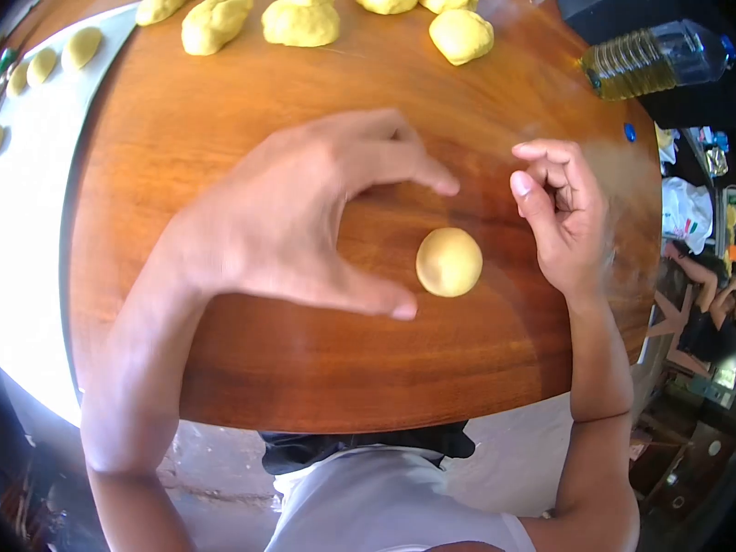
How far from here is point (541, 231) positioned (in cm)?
16.8

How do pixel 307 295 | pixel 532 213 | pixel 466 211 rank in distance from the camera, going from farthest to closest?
pixel 466 211 > pixel 532 213 > pixel 307 295

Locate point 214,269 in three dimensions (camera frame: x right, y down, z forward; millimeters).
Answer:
(-68, -3, 112)

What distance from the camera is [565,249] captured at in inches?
6.34

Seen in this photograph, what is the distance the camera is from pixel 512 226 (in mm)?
223

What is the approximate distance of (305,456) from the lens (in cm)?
36.2

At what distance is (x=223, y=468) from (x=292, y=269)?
139.2cm

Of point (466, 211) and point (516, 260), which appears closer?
point (466, 211)

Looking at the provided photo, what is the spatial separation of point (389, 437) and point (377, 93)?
1.416 ft

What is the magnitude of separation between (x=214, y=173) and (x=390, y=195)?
121mm

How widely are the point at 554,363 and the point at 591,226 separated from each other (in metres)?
0.179

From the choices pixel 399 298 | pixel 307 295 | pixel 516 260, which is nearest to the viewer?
pixel 307 295

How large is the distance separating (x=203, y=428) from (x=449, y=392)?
3.754 ft

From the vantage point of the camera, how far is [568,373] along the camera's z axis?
0.880 ft

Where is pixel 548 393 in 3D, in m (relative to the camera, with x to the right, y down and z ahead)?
(0.212, 0.139, 0.262)

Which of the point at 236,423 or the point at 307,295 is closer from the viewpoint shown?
the point at 307,295

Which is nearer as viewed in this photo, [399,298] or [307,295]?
[307,295]

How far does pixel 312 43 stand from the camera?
0.485ft

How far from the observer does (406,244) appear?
0.637ft

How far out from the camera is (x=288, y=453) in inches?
14.49

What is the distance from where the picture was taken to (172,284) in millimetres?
107

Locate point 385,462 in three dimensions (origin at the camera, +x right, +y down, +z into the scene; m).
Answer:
(0.027, 0.282, 0.361)

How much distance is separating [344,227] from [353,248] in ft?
0.050
